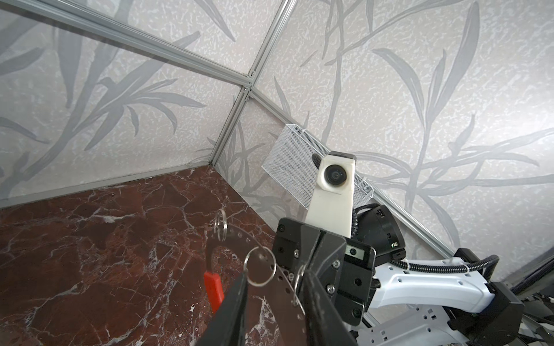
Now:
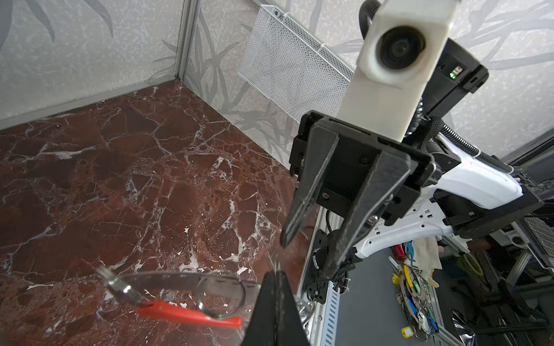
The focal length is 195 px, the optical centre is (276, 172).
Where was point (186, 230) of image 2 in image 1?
[192, 309]
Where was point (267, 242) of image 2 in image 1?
[270, 338]
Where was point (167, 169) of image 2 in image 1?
[187, 241]
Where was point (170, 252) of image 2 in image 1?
[172, 332]
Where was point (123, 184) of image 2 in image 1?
[147, 252]
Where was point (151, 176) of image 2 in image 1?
[172, 247]
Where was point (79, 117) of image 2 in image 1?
[130, 189]
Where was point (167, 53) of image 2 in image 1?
[208, 146]
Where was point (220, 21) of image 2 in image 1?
[253, 128]
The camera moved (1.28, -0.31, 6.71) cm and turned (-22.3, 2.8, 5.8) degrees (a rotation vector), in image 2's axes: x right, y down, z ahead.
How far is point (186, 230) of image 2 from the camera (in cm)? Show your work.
Match in image 1: (192, 309)
Lens distortion: small, but non-square pixels can throw off triangulation
Depth ~ 45.2 cm
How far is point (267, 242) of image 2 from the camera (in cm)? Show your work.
Match in image 1: (270, 338)
Lens distortion: small, but non-square pixels can throw off triangulation
Depth ~ 53.9 cm
